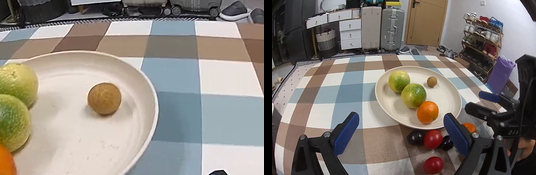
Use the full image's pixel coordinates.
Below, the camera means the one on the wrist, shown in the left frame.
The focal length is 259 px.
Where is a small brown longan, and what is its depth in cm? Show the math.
Location: (105, 99)
Edge pixels: (87, 99), (121, 99)
Size in the image = 121 - 87 = 34 px
Actual size ≈ 3.3 cm
Distance from the camera = focal length × actual size / size in the image = 259 × 3.3 / 34 = 25.1 cm
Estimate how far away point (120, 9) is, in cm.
191.9
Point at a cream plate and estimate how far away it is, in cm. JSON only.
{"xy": [86, 169], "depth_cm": 21.0}
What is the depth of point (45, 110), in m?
0.278
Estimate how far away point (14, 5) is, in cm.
246.6
